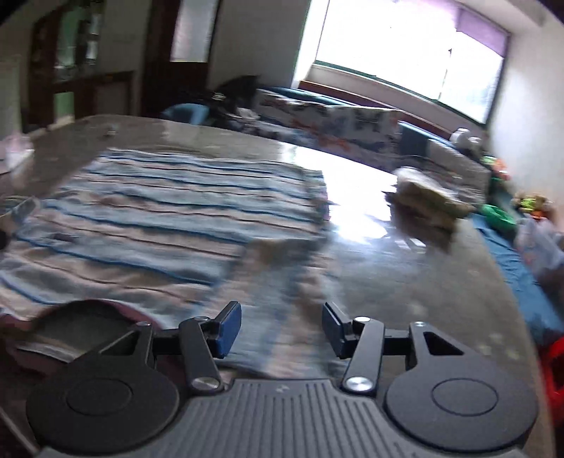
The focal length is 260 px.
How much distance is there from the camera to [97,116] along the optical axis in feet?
2.107

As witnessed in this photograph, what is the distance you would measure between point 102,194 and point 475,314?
51.9 centimetres

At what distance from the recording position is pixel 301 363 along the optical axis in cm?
17.5

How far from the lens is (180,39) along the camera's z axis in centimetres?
198.6

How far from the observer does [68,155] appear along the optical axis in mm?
388

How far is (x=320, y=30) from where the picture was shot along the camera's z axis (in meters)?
2.008

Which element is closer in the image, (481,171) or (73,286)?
(73,286)

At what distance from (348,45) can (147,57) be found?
206.7 centimetres

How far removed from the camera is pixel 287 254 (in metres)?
0.264

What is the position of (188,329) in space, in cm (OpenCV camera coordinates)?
(-3.3, 3.0, 8.5)

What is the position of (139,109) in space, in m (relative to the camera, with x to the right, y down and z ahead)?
(-1.510, -1.420, 2.195)

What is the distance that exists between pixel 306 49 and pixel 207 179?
2.173 metres

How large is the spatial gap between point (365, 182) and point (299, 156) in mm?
152

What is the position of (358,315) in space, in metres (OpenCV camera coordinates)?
(0.070, 0.066, 0.228)

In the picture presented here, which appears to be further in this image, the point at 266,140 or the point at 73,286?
the point at 266,140

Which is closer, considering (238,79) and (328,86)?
(238,79)

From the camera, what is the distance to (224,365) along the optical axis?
0.160 metres

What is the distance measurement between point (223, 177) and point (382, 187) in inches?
12.62

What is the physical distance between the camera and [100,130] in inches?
20.71

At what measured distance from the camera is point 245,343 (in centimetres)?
17.8

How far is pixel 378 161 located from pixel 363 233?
63.17 inches

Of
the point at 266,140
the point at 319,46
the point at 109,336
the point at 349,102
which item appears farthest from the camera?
the point at 319,46

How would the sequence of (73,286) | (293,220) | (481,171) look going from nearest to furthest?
(73,286), (293,220), (481,171)
